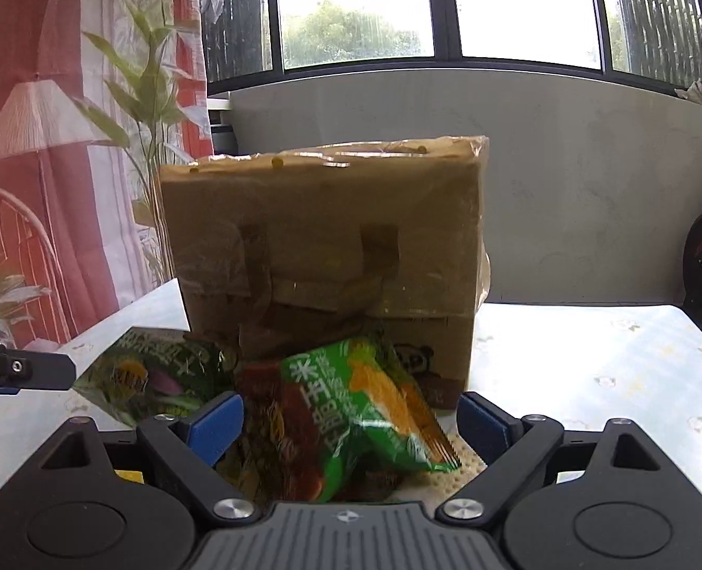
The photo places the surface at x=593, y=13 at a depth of 1.181 m.
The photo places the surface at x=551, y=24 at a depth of 1.260 m.
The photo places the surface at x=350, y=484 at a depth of 0.237 m.
